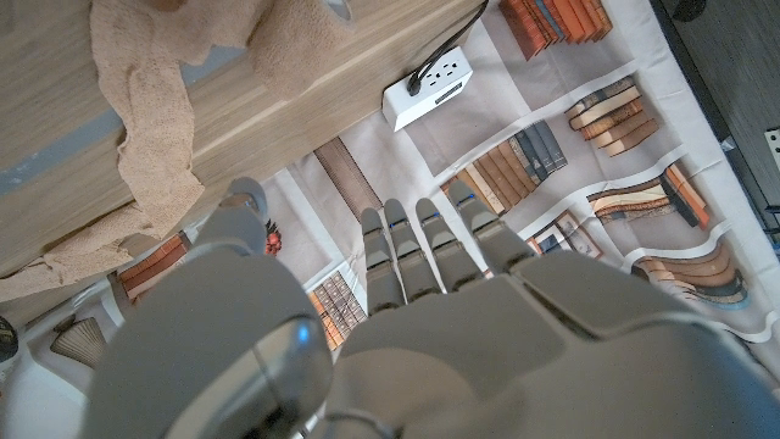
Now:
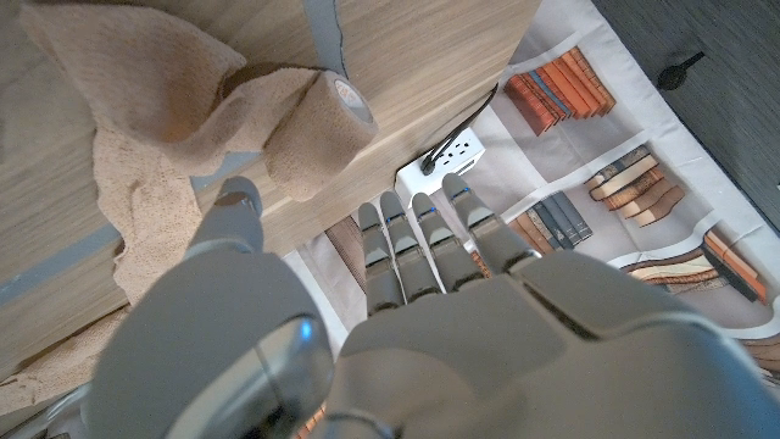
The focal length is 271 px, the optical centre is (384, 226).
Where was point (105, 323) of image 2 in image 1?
[115, 216]
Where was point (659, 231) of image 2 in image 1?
[626, 160]
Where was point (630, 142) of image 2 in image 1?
[618, 71]
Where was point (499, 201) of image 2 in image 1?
[482, 129]
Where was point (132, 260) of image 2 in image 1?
[133, 151]
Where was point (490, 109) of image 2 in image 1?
[482, 27]
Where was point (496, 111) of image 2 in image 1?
[489, 31]
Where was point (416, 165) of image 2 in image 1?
[402, 84]
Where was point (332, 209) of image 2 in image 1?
[319, 126]
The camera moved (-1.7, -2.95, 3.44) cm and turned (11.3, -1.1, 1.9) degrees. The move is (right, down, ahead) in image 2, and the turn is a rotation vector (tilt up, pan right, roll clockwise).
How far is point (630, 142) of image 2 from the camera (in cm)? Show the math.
Same point in image 1: (618, 71)
Lens distortion: small, but non-square pixels can throw off triangulation
Depth by eye ≈ 46.0 cm
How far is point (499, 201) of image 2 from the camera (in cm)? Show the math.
Same point in image 1: (482, 129)
Lens distortion: small, but non-square pixels can throw off triangulation
Depth by eye ≈ 48.6 cm
